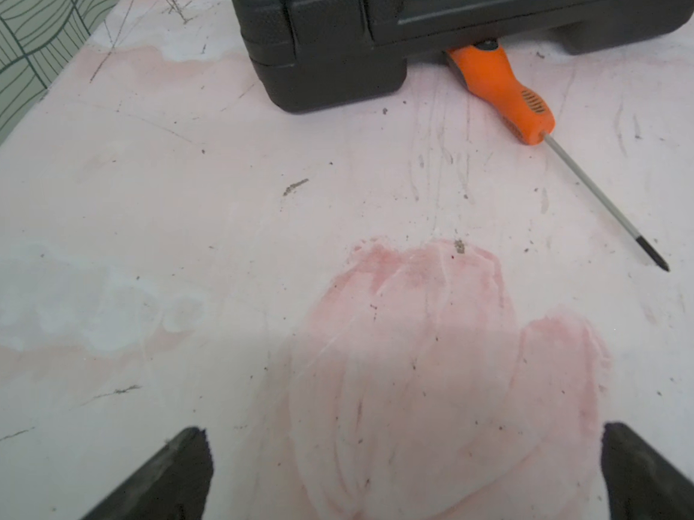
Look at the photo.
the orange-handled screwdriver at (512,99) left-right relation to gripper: right
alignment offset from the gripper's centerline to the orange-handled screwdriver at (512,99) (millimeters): 50 to the right, 50 up
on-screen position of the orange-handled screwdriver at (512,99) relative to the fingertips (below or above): above
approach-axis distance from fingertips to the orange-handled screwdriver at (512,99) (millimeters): 131
